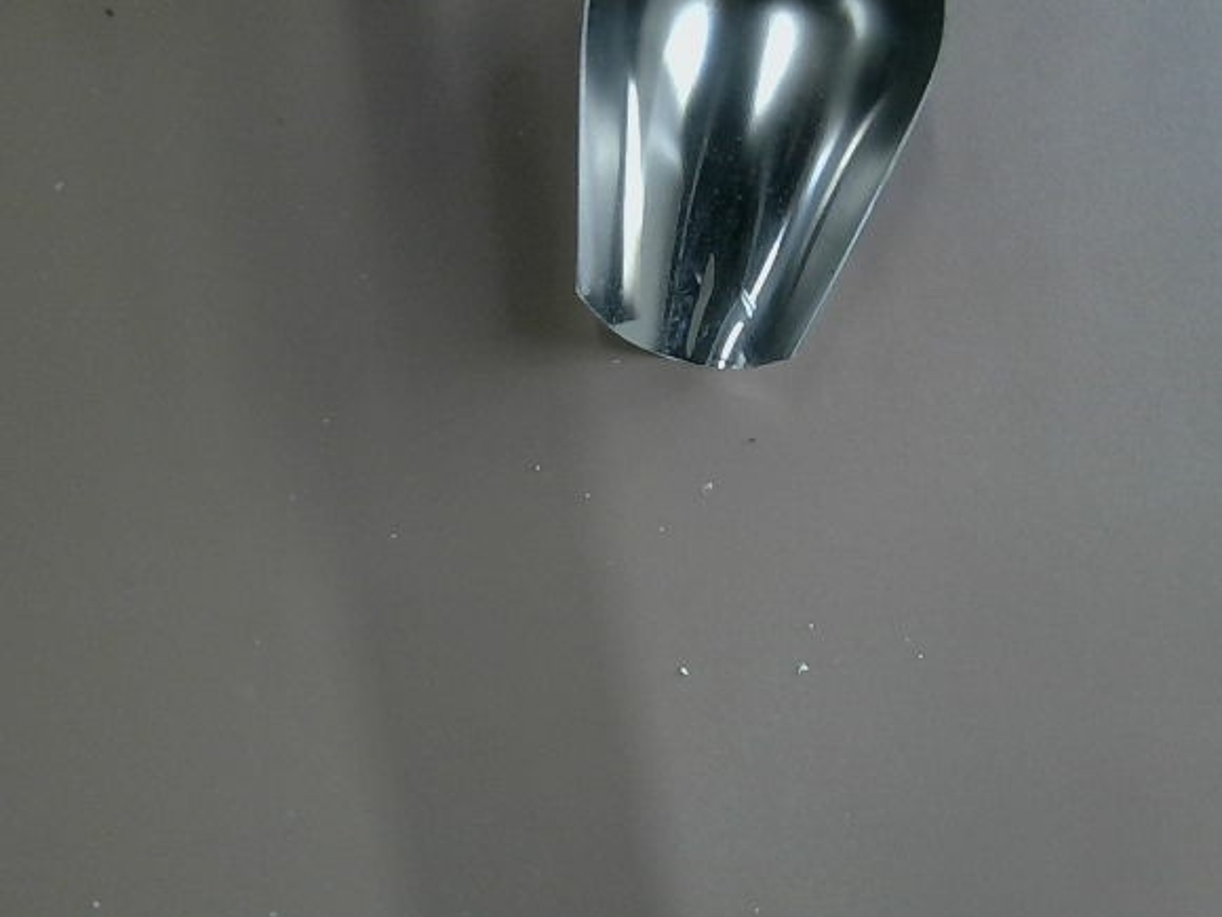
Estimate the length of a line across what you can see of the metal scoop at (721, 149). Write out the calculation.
Physical size ~ 9.1 cm
Endpoints: (577, 148), (897, 151)
Size in the image = sqrt((897 - 577)**2 + (151 - 148)**2) = 320 px
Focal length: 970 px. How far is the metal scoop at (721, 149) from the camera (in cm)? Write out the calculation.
Depth = focal length * physical size / size in the image = 970 * 9.1 / 320 = 27.6 cm
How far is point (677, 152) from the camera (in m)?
0.283
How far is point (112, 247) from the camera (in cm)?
31.9
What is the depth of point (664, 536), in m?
0.319
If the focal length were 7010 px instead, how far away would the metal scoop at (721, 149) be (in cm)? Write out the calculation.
Depth = focal length * physical size / size in the image = 7010 * 9.1 / 320 = 199.3 cm
